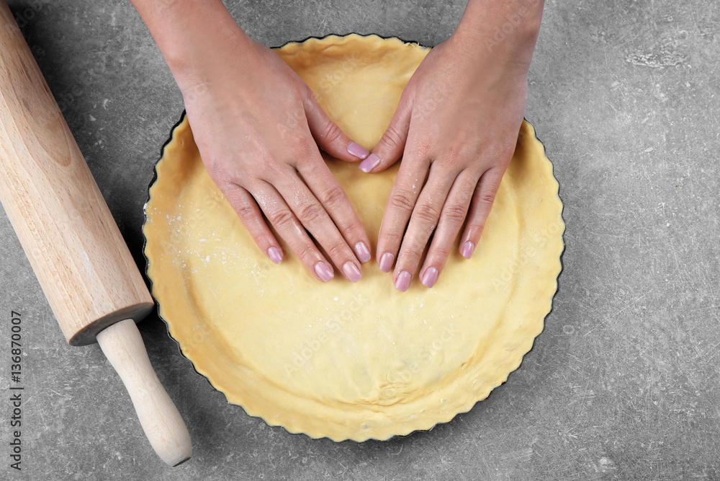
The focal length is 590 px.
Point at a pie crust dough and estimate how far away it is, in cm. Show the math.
Pixel: (342, 319)
Endpoints: (149, 267), (552, 290)
Size in the image = √((552 - 149)² + (290 - 267)²) = 404 px
Real size ≈ 28.6 cm
Depth = focal length · real size / size in the image = 590 · 28.6 / 404 = 41.8 cm
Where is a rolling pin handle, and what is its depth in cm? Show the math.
Pixel: (146, 392)
Endpoints: (113, 324), (182, 461)
Size in the image = √((182 - 113)² + (461 - 324)²) = 153 px
Real size ≈ 10.1 cm
Depth = focal length · real size / size in the image = 590 · 10.1 / 153 = 38.9 cm
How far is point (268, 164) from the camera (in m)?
0.389
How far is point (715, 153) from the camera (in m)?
0.457
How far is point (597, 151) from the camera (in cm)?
45.7
